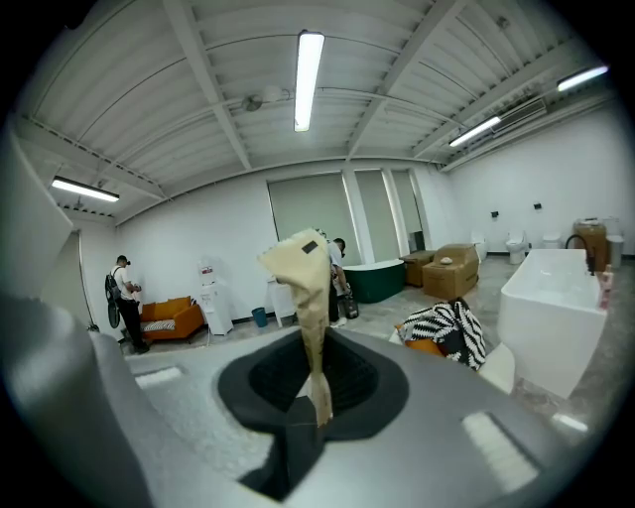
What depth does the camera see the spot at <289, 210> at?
Approximately 2.823 meters.
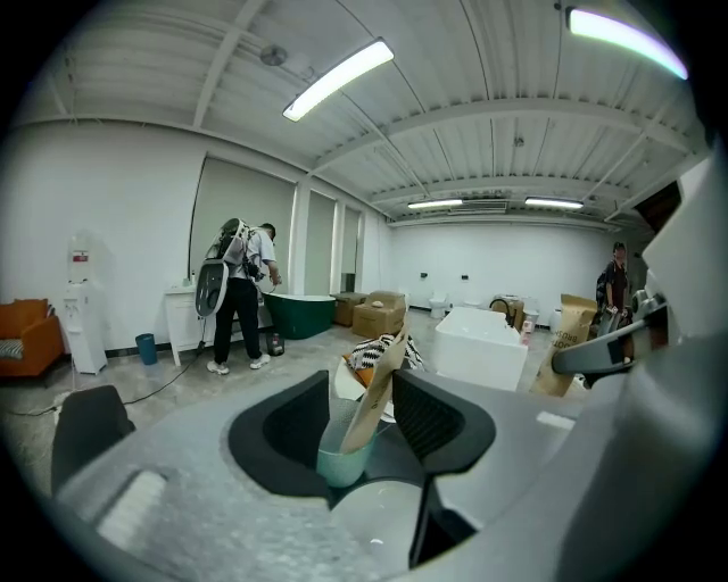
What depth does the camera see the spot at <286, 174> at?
Approximately 2.467 meters.
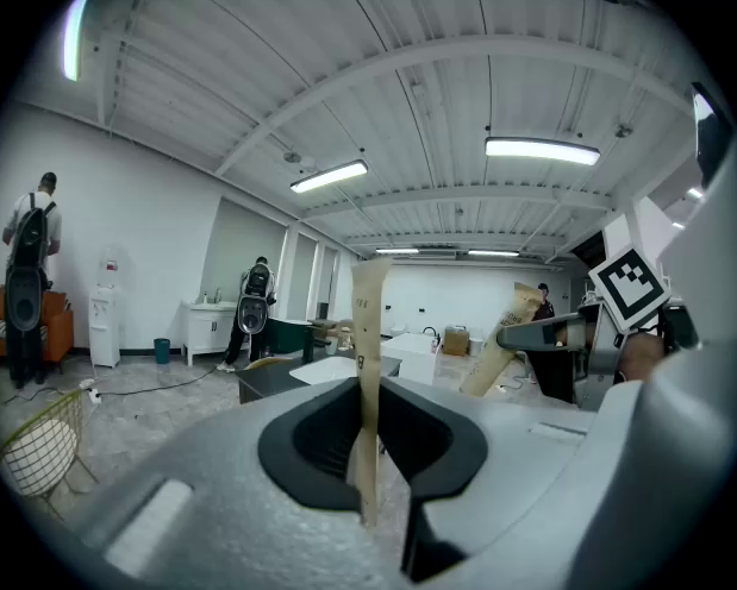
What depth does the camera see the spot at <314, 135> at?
Approximately 1.603 meters.
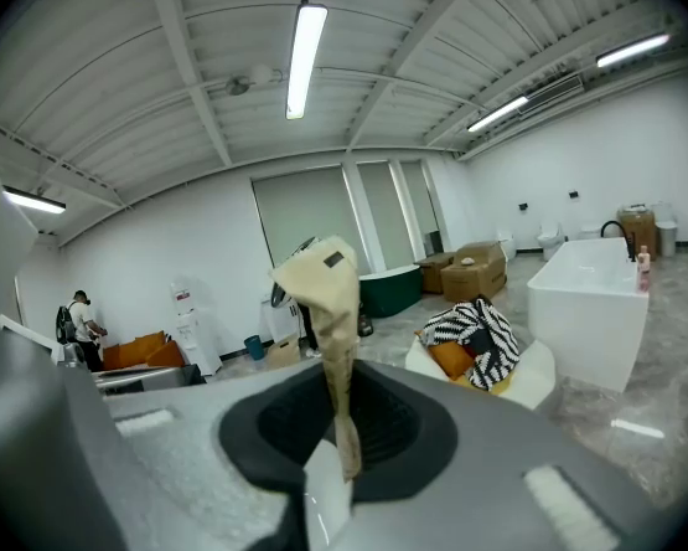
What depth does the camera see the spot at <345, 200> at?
Approximately 3.116 meters.
